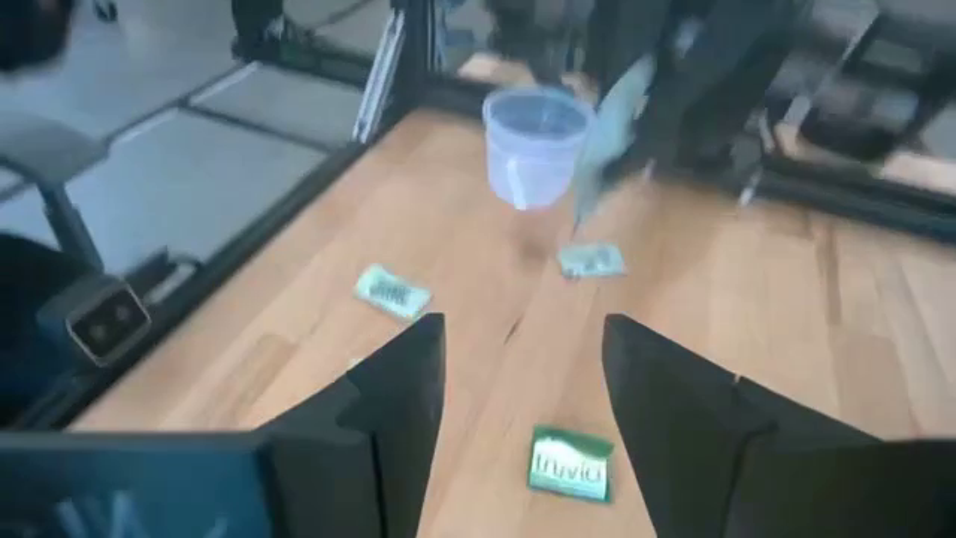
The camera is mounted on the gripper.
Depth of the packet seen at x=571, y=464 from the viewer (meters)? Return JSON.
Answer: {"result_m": 0.30}
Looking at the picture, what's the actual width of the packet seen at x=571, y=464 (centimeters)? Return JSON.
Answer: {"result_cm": 5}
